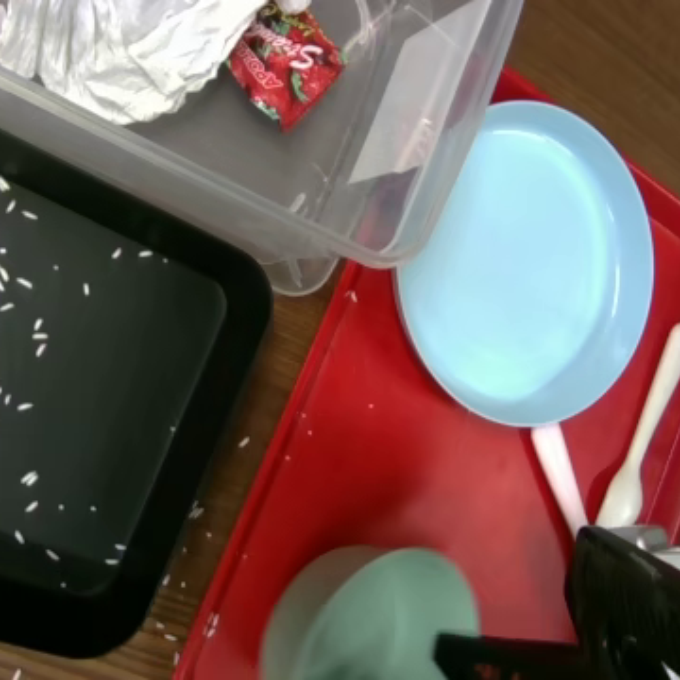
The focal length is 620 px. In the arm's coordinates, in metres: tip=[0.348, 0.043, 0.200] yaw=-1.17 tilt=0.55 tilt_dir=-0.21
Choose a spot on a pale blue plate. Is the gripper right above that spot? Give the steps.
Pale blue plate: at (524, 289)
Spot straight below the gripper: (128, 405)
Error right in the picture ≈ 0.232 m
Error up in the picture ≈ 0.063 m
Picture right, in the arm's axes = (cos(yaw), sin(yaw)) = (cos(-1.17), sin(-1.17)) = (0.390, -0.921)
Picture up, in the arm's axes = (-sin(yaw), cos(yaw)) = (0.921, 0.390)
Move = error right * picture right + error up * picture up = 0.232 * (0.390, -0.921) + 0.063 * (0.921, 0.390) = (0.149, -0.189) m
Target = tip + move = (0.348, 0.043) + (0.149, -0.189) = (0.497, -0.146) m
Length of the move = sqrt(0.149^2 + (-0.189)^2) = 0.241 m
Lined up (within 0.02 m)? 0.241 >= 0.02, so no
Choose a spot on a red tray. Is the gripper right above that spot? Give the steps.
Red tray: at (393, 473)
Spot straight below the gripper: (128, 405)
Error right in the picture ≈ 0.146 m
Error up in the picture ≈ -0.042 m
Picture right, in the arm's axes = (cos(yaw), sin(yaw)) = (cos(-1.17), sin(-1.17)) = (0.390, -0.921)
Picture up, in the arm's axes = (-sin(yaw), cos(yaw)) = (0.921, 0.390)
Move = error right * picture right + error up * picture up = 0.146 * (0.390, -0.921) + (-0.042) * (0.921, 0.390) = (0.018, -0.151) m
Target = tip + move = (0.348, 0.043) + (0.018, -0.151) = (0.366, -0.108) m
Length of the move = sqrt(0.018^2 + (-0.151)^2) = 0.152 m
Lined up (within 0.02 m)? 0.152 >= 0.02, so no
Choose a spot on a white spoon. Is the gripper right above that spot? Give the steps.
White spoon: at (624, 497)
Spot straight below the gripper: (128, 405)
Error right in the picture ≈ 0.314 m
Error up in the picture ≈ -0.069 m
Picture right, in the arm's axes = (cos(yaw), sin(yaw)) = (cos(-1.17), sin(-1.17)) = (0.390, -0.921)
Picture up, in the arm's axes = (-sin(yaw), cos(yaw)) = (0.921, 0.390)
Move = error right * picture right + error up * picture up = 0.314 * (0.390, -0.921) + (-0.069) * (0.921, 0.390) = (0.059, -0.316) m
Target = tip + move = (0.348, 0.043) + (0.059, -0.316) = (0.407, -0.273) m
Length of the move = sqrt(0.059^2 + (-0.316)^2) = 0.321 m
Lined up (within 0.02 m)? 0.321 >= 0.02, so no
